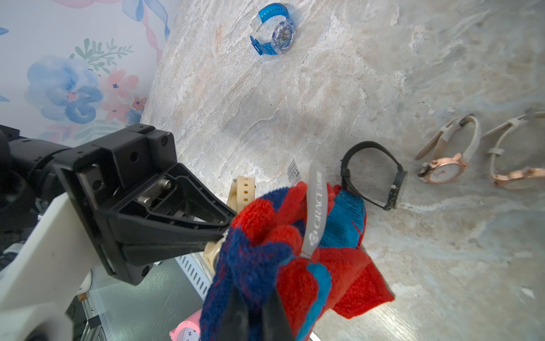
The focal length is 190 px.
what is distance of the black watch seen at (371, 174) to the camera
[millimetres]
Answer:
238
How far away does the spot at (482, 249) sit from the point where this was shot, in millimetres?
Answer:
184
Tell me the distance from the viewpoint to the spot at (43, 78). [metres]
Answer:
0.432
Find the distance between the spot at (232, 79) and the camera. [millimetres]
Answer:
375
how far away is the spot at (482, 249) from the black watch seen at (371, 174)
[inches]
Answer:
4.5
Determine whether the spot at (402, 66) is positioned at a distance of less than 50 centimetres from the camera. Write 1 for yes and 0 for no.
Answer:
1
